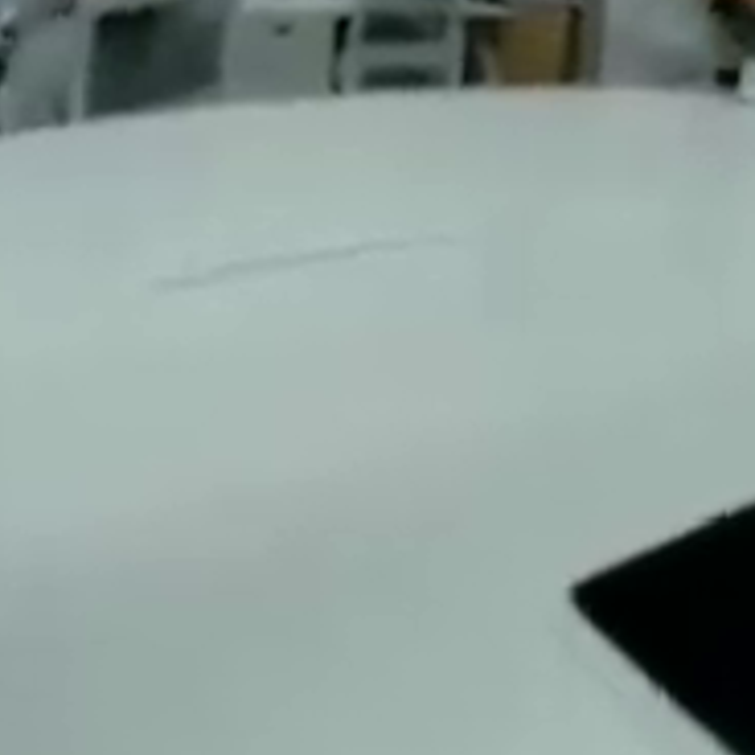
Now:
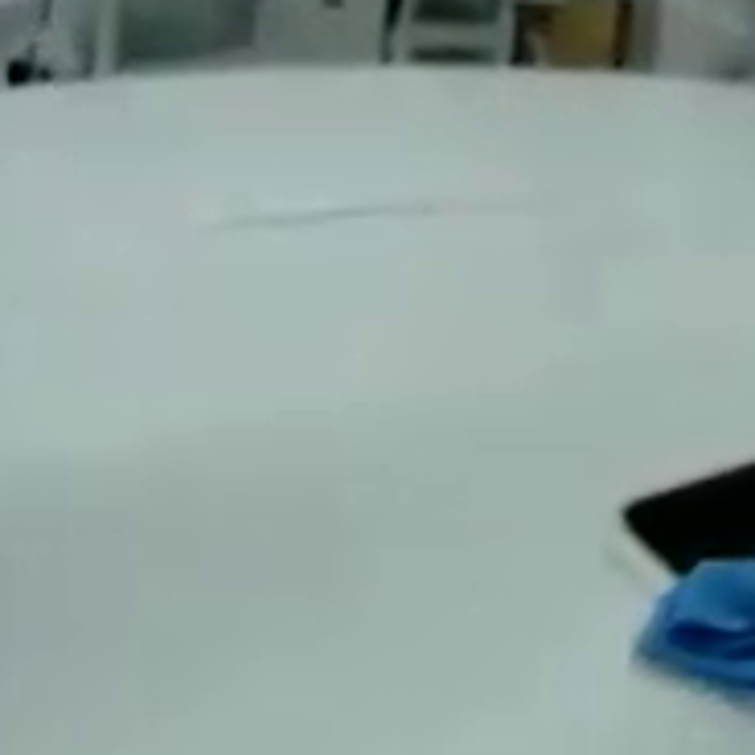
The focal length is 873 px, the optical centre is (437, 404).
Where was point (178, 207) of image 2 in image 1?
[126, 267]
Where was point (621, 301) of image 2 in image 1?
[582, 342]
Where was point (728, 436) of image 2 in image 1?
[698, 484]
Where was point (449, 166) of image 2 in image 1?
[401, 204]
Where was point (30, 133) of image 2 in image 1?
out of view
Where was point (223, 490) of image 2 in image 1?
[180, 583]
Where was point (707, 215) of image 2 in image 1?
[667, 238]
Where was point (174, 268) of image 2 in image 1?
[123, 337]
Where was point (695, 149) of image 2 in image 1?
[652, 166]
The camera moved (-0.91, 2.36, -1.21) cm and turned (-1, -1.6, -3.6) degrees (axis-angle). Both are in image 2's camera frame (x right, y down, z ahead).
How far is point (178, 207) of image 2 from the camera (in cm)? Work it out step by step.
Match in image 1: (126, 267)
Lens distortion: too large to triangulate
Estimated depth ~ 62.0 cm
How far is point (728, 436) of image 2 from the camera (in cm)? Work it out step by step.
Match in image 1: (698, 484)
Lens distortion: too large to triangulate
Estimated depth ~ 41.3 cm
